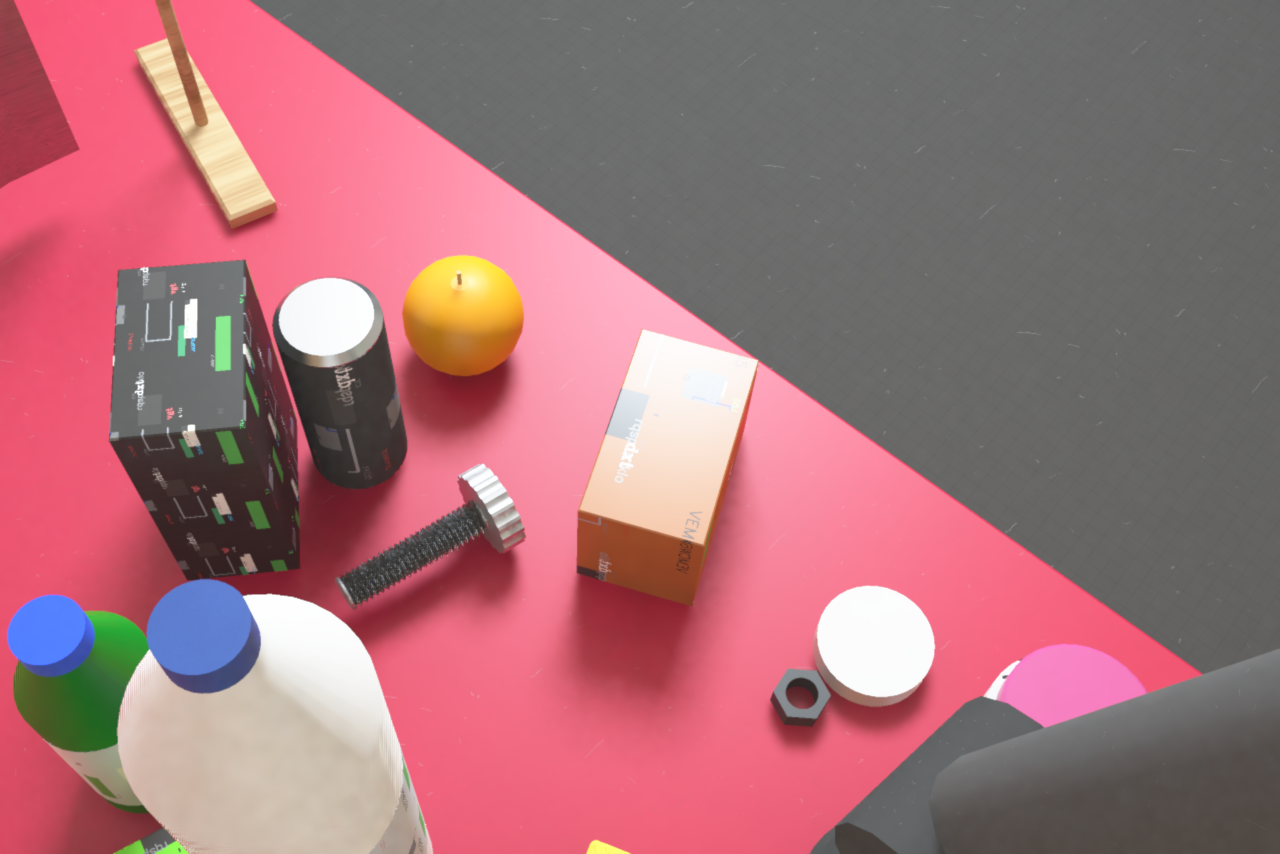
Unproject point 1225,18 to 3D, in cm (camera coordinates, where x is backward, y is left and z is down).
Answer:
(-187.5, -77.2, -53.8)

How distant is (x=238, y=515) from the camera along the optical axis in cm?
70.2

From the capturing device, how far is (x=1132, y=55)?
1834mm

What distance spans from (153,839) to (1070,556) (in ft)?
3.452

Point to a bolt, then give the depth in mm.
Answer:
(441, 537), 745 mm

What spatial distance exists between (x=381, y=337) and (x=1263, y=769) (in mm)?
471

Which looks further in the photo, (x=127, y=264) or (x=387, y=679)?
(x=127, y=264)

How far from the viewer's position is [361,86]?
93.8 centimetres

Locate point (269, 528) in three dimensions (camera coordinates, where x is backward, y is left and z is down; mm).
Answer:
(-718, 187, 51)

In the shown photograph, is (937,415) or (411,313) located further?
(937,415)

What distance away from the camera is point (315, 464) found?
785mm

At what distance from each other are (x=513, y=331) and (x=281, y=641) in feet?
1.220

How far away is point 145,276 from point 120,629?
0.170m

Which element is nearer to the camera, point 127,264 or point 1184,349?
point 127,264

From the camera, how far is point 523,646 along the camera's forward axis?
0.748 metres

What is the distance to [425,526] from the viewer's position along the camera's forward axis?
0.752m

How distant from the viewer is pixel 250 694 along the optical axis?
1.426 ft

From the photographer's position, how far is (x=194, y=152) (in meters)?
0.889
